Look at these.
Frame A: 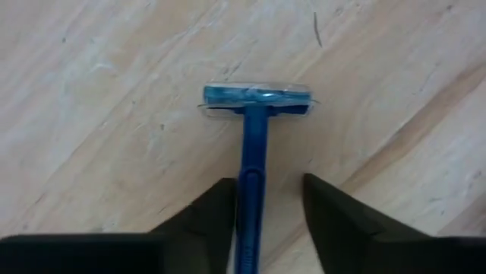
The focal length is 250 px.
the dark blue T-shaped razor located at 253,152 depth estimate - 0.089 m.
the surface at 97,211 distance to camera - 0.107 m.
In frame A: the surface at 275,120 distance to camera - 0.102 m.
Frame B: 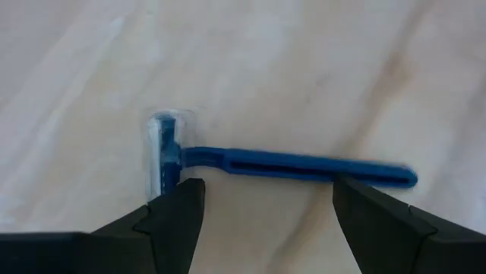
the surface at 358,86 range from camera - 0.123 m.
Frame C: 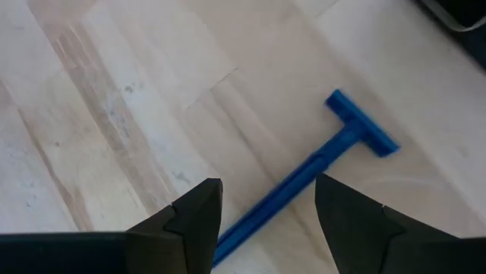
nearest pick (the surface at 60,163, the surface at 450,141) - The surface at 450,141.
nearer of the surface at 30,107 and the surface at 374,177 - The surface at 374,177.
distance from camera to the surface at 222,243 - 0.124 m.
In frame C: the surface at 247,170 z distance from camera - 0.133 m.
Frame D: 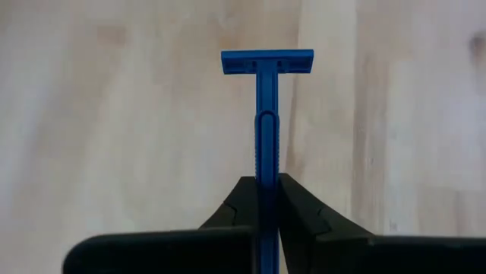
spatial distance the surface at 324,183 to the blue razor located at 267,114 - 0.086 m.
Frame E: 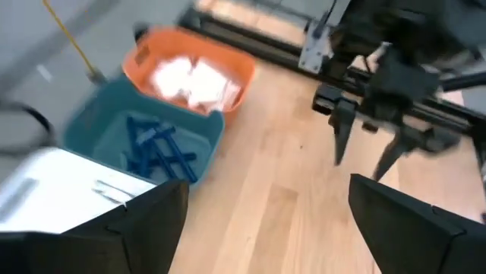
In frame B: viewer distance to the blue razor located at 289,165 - 0.109 m.
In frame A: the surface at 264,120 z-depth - 0.090 m.
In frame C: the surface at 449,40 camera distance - 0.117 m.
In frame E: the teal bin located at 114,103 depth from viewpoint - 0.388 m.
